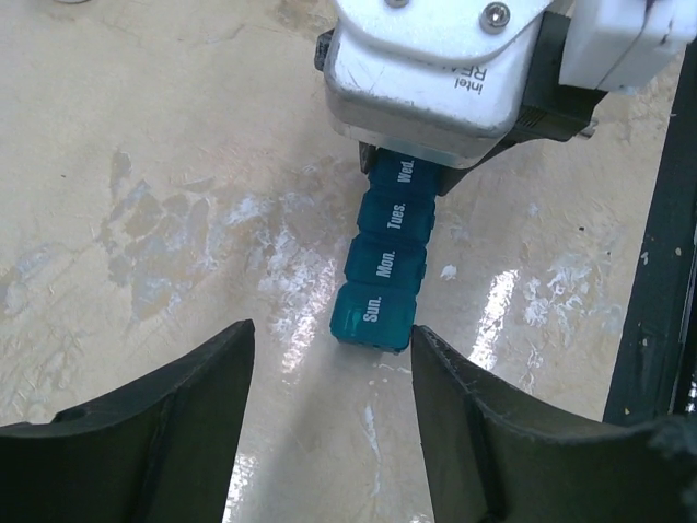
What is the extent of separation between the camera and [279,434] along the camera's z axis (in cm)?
23.0

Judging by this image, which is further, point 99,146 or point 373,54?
point 99,146

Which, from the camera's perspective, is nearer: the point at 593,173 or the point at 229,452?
the point at 229,452

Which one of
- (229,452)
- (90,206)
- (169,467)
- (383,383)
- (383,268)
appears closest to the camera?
(169,467)

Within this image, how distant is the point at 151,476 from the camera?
7.3 centimetres

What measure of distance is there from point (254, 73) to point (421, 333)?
24.7 cm

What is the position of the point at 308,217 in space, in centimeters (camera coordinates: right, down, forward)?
(-2.5, -2.8, 26.9)

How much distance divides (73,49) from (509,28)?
13.48 inches

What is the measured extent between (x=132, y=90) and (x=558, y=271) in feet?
1.015

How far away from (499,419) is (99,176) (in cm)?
29.1

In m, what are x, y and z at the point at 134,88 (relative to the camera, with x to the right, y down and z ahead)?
(-0.150, -0.121, 0.299)

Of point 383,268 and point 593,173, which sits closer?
point 383,268

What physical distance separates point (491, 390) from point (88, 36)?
0.369 meters

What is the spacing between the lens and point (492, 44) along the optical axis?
7.9cm

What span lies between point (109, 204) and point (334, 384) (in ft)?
0.596

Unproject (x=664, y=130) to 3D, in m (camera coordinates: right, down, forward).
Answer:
(0.219, -0.091, 0.290)

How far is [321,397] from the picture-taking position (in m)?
0.236

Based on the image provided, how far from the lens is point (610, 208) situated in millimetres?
272

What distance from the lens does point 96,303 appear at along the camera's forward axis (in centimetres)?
25.2

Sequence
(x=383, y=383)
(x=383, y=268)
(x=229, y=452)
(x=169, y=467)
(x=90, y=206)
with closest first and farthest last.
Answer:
(x=169, y=467)
(x=229, y=452)
(x=383, y=268)
(x=383, y=383)
(x=90, y=206)

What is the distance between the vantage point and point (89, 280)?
0.842 ft

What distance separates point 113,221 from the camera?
268mm

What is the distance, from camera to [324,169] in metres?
0.280
